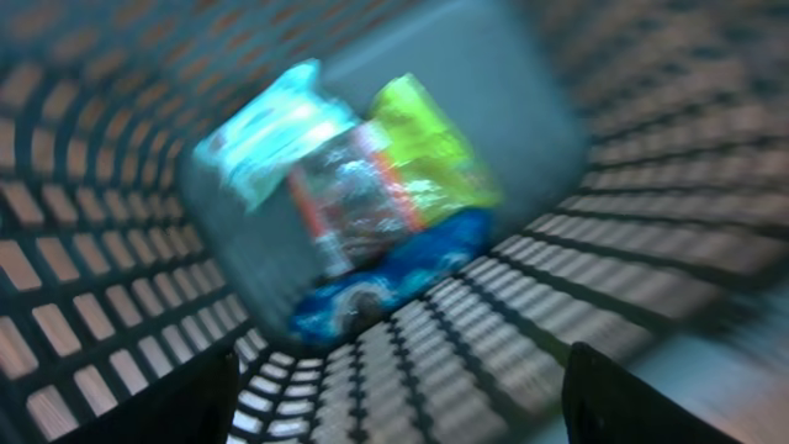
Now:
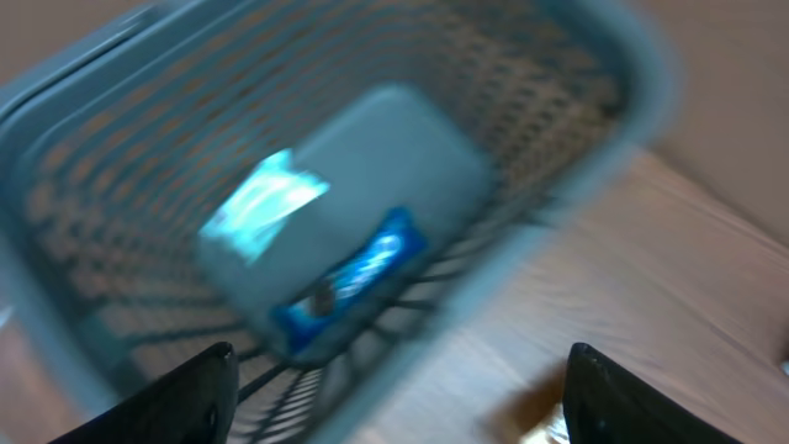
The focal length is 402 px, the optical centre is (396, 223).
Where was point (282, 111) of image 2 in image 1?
[319, 8]
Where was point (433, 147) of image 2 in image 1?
[516, 94]
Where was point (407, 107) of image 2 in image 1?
[493, 28]
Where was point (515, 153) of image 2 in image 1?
[638, 135]
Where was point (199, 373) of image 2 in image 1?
on the gripper
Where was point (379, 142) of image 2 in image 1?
[444, 72]
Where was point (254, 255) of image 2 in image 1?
[254, 202]
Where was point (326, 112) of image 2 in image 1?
[380, 16]
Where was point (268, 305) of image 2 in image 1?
[266, 267]
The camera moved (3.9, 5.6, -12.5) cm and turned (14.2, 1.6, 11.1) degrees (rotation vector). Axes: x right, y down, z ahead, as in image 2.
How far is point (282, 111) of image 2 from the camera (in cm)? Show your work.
In image 1: (319, 8)
Lens distortion: small
Corrected for the turn = (319, 8) rotated by (-14.2, -1.6, -11.1) degrees = (287, 139)
Shift in y = 139 − 111 = 28 px
Pixels from centre = 139 − 223 = -84 px
Depth = (focal length × move down − pixels from centre × move ahead) ÷ shift = (402 × 5.6 − (-84) × (-12.5)) ÷ 28 = (2251.2 − 1050) ÷ 28 = 1201.2 ÷ 28 = 42.9 cm
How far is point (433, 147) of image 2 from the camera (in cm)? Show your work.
In image 1: (516, 94)
Lens distortion: small
Corrected for the turn = (516, 94) rotated by (-14.2, -1.6, -11.1) degrees = (482, 180)
Shift in x = 482 − 433 = 49 px
Pixels from centre = 482 − 396 = 86 px
Depth = (focal length × move right − pixels from centre × move ahead) ÷ shift = (402 × 3.9 − 86 × (-12.5)) ÷ 49 = (1567.8 − (-1075)) ÷ 49 = 2642.8 ÷ 49 = 53.9 cm
